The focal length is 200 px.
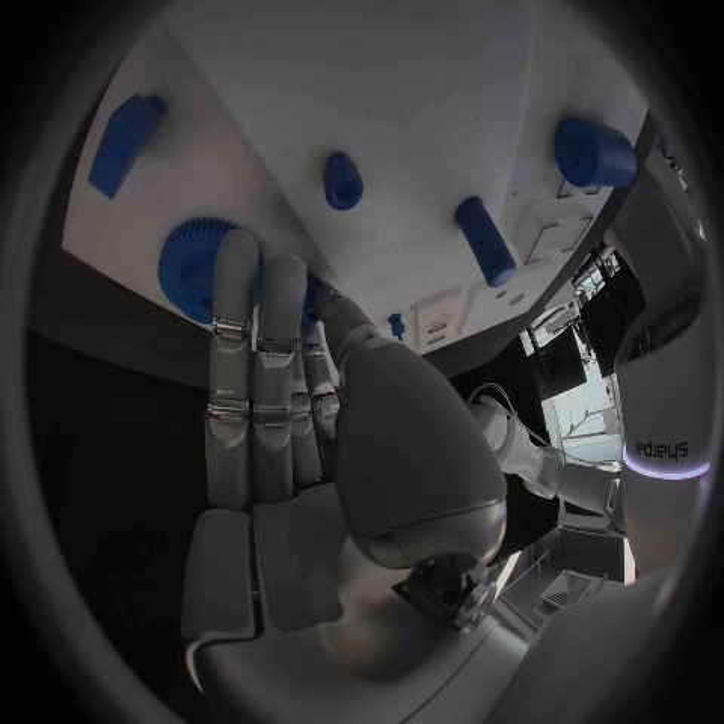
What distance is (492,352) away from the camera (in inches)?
21.01

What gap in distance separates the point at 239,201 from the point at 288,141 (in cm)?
3.8

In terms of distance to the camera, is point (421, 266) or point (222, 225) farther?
point (421, 266)

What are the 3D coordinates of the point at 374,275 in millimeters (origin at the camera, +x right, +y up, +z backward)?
(12, 45, -128)

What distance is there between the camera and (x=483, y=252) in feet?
0.267

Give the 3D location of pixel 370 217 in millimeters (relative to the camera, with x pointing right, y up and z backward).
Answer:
(7, 54, -87)

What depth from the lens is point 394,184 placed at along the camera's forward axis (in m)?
0.074

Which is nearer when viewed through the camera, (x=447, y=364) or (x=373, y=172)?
(x=373, y=172)

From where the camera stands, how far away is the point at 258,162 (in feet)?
0.201

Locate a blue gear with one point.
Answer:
(189, 270)

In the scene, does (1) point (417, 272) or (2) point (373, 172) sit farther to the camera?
(1) point (417, 272)

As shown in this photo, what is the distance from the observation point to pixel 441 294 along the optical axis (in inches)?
7.28

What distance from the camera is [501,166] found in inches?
2.61

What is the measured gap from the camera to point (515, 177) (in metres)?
0.082

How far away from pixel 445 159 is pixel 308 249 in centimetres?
8.1

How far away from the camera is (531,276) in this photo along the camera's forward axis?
17.2cm

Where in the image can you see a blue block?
(124, 141)

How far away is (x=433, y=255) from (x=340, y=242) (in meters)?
0.062

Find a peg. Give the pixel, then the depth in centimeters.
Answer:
(344, 183), 5.9 centimeters

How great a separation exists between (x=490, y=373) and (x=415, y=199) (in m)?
1.568
